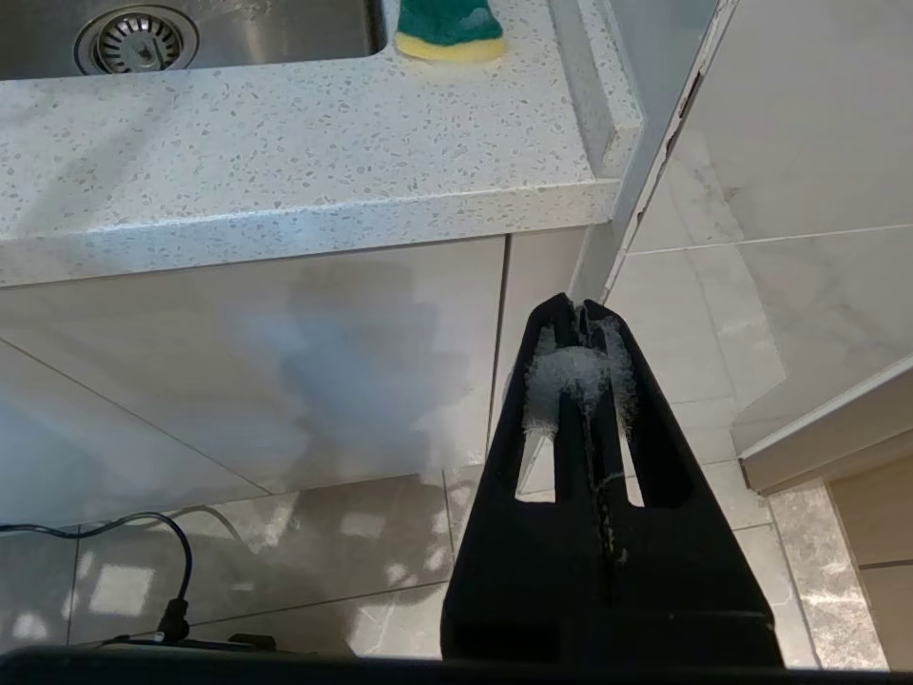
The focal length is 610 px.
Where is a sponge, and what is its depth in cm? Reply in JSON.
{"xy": [450, 31], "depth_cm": 31.3}
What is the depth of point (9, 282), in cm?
29.8
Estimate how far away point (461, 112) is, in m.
0.311
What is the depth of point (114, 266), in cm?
29.9
